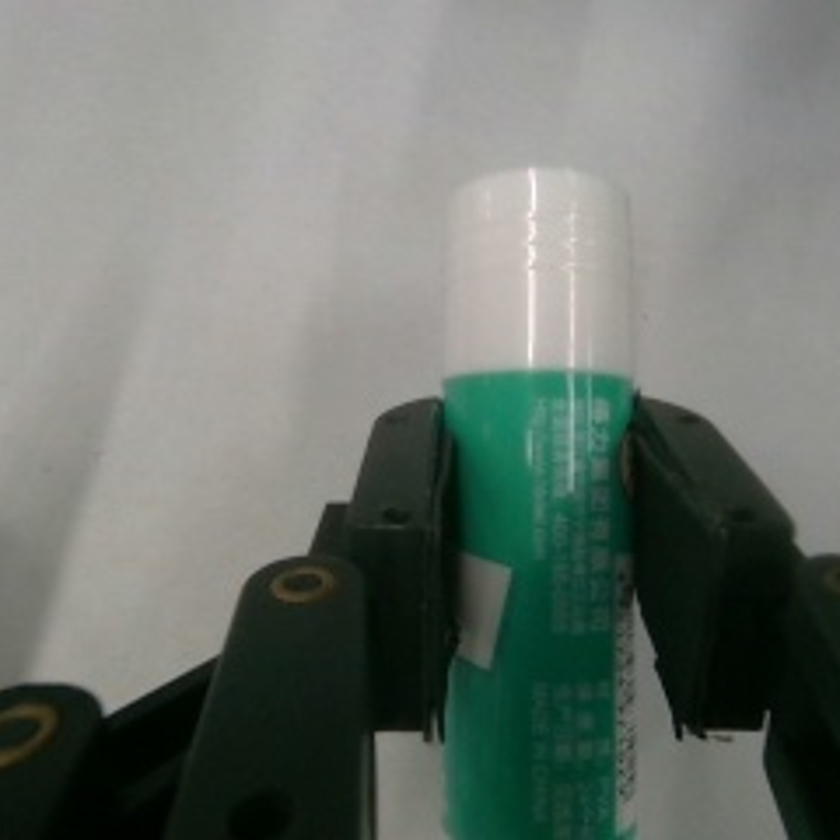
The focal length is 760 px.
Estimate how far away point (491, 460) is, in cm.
8.0
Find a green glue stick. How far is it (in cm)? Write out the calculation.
Pixel: (537, 358)
Endpoints: (460, 504), (624, 504)
Apparent span = 624 - 460 = 164 px
Actual span ≈ 1.7 cm
Depth = focal length × actual span / apparent span = 760 × 1.7 / 164 = 7.9 cm
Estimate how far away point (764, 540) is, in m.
0.066
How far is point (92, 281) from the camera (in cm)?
14.4
